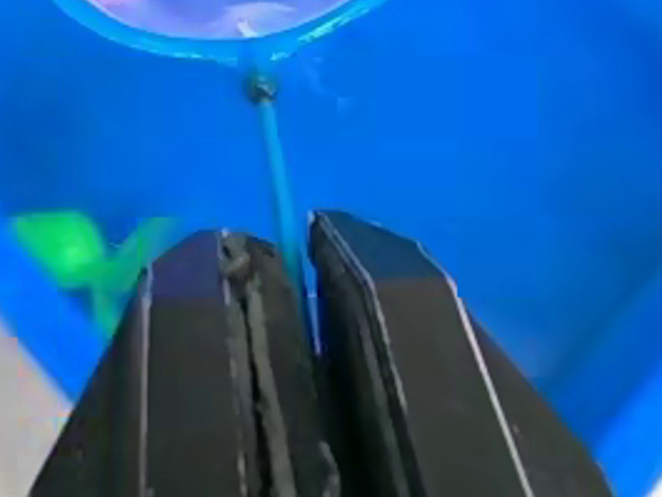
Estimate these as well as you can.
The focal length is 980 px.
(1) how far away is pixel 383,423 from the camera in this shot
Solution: The depth is 6.5 cm.
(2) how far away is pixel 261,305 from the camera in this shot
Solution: The depth is 7.6 cm.
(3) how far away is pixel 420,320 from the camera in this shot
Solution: The depth is 7.1 cm.
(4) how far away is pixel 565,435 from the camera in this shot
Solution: The depth is 6.6 cm.
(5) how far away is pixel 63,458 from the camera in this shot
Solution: The depth is 6.3 cm.
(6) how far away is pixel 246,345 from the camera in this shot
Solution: The depth is 7.1 cm.
